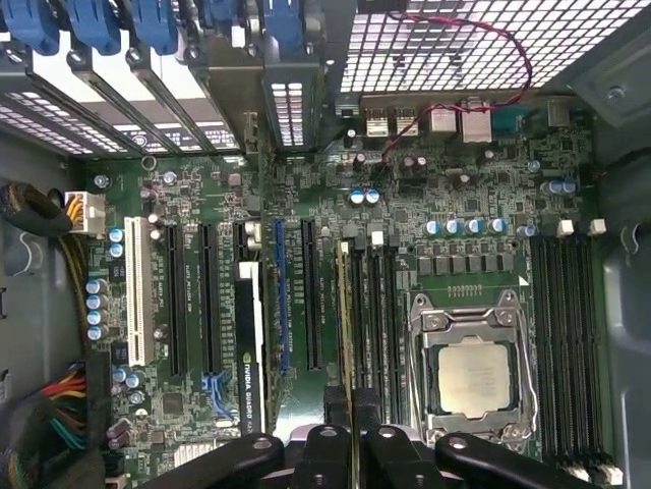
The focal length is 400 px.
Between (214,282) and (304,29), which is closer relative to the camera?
(304,29)

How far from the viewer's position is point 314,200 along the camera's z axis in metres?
0.25

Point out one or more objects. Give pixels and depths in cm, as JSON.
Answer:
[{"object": "cpu socket", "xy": [470, 376], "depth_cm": 24.2}]

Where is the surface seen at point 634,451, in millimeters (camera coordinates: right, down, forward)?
(187, 121, 240)

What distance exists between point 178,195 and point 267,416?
14.3cm

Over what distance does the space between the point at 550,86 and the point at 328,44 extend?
0.442 feet

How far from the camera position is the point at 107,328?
239mm

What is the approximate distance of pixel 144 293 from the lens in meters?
0.23

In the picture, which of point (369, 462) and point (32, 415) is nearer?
point (369, 462)

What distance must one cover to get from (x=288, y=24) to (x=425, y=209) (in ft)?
0.49

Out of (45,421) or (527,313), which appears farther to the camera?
(527,313)

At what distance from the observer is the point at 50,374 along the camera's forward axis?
0.21 metres

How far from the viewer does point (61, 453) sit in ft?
0.67

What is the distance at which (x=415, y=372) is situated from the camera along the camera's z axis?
24.5 centimetres

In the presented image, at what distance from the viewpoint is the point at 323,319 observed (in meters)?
0.25

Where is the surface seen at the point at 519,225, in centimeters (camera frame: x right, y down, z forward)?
(12.3, -1.6, 25.2)

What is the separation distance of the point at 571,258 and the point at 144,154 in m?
0.27

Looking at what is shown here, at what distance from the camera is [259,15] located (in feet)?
0.44
